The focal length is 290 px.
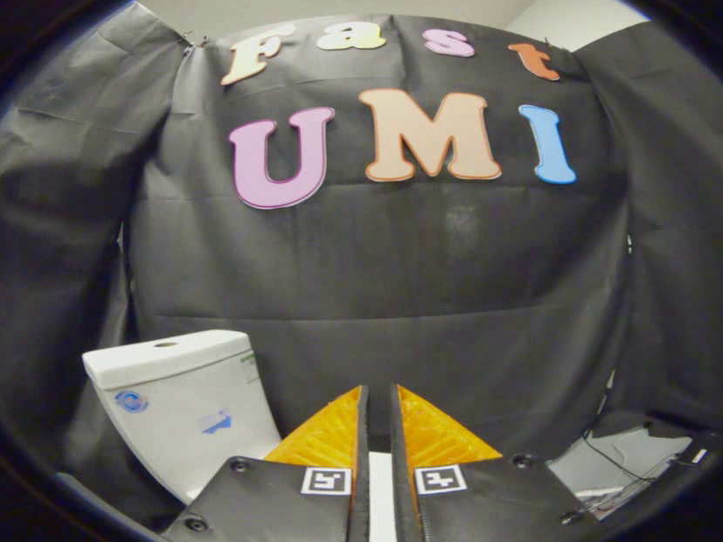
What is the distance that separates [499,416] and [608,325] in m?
0.462

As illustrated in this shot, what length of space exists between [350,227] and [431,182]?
22.6 cm

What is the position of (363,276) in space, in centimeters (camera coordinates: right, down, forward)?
(0.4, 1.5, 65.5)

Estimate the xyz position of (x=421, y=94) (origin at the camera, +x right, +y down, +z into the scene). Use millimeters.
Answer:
(146, -531, 603)

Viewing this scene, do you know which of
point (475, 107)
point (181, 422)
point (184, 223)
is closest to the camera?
point (181, 422)

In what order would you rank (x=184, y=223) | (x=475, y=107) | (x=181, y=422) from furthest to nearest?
(x=184, y=223) > (x=475, y=107) > (x=181, y=422)

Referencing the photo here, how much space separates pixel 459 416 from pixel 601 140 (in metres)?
1.093

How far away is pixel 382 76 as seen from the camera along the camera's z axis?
23.87 inches

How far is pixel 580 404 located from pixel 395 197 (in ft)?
3.014

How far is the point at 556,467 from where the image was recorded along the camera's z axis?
530 millimetres

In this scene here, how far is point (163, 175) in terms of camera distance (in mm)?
675

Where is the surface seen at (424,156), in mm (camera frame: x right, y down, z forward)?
(143, -312, 614)

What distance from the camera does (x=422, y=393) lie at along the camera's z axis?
0.646 m

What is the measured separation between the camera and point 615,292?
61.2 cm

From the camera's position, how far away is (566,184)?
0.611 m

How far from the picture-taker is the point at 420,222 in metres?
0.636

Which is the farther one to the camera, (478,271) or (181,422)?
(478,271)

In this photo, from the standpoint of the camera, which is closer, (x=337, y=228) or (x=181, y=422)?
(x=181, y=422)

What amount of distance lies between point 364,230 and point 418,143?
0.274 metres

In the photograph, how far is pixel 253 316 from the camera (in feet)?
2.203

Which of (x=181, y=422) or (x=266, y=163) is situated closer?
(x=181, y=422)

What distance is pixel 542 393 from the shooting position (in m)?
0.627

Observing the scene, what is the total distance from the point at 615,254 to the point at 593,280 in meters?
0.139
